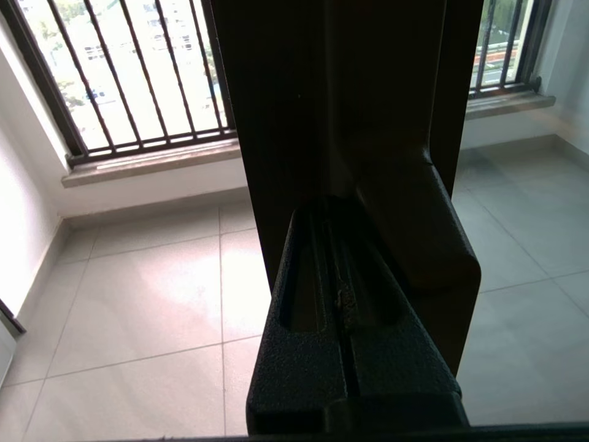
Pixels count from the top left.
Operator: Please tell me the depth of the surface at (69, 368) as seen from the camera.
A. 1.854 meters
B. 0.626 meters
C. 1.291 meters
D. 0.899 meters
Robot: C
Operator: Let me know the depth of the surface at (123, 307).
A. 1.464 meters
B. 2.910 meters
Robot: A
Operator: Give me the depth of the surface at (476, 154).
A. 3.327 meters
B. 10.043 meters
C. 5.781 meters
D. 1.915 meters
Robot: D
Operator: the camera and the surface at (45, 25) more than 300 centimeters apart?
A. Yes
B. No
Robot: B
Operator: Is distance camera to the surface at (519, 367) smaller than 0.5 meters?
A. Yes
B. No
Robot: B
